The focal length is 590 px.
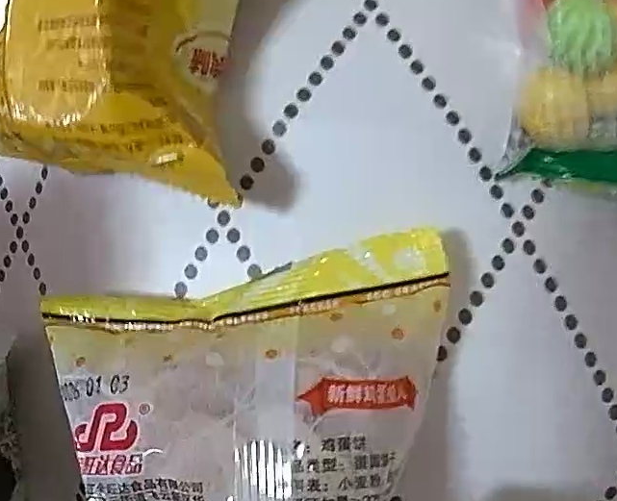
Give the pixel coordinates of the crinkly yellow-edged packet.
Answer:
(261, 488)

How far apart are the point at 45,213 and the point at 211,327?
0.229 feet

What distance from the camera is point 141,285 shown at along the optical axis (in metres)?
0.159

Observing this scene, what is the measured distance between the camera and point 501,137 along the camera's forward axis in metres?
0.143

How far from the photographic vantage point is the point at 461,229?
14.2 cm

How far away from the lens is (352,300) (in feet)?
0.455

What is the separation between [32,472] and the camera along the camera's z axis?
173 millimetres

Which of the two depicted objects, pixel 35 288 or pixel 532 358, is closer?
pixel 532 358

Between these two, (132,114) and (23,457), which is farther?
(23,457)

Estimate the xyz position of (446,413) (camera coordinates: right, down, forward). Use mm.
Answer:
(34, 39, 140)

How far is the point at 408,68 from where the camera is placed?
14.8 centimetres

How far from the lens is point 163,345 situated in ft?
0.482

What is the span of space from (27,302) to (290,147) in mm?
95

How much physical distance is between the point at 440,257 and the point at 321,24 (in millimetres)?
70

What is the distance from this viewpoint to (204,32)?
6.05 inches

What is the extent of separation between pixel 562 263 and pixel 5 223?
0.166m

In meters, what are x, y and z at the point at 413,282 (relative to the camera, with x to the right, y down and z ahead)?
(0.024, 0.007, 0.136)

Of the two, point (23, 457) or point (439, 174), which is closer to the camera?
point (439, 174)
